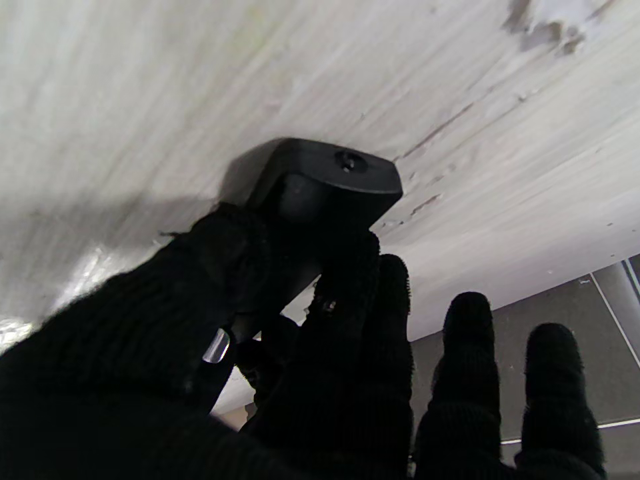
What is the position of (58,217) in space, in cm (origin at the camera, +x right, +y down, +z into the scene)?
(-6.6, -0.6, 9.8)

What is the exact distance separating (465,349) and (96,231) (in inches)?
4.95

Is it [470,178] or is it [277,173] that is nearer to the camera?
[277,173]

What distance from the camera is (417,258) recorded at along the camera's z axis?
18.5 cm

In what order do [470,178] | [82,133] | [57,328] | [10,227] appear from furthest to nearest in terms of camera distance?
[470,178], [10,227], [82,133], [57,328]

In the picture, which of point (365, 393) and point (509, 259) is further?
point (509, 259)

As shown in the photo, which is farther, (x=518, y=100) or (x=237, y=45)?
(x=518, y=100)

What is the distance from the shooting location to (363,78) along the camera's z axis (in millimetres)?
78

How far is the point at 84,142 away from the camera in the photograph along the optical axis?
0.258 feet

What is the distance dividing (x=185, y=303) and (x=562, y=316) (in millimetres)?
451

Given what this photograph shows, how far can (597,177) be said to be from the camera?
0.147 m

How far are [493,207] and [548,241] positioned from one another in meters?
0.093

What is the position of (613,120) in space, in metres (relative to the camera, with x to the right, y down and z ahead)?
(0.097, -0.039, 0.112)

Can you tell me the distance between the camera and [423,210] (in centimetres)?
13.9

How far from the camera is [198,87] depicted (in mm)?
72

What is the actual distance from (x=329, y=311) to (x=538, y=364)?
0.081 m

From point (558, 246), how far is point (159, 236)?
0.773 feet

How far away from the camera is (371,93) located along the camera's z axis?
0.082 m

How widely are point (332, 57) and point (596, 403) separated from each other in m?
0.459

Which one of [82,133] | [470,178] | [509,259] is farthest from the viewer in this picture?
[509,259]

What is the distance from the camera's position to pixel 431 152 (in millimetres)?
107

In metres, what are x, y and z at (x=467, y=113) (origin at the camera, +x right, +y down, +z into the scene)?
(0.039, -0.034, 0.094)

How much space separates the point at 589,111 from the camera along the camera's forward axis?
0.343ft
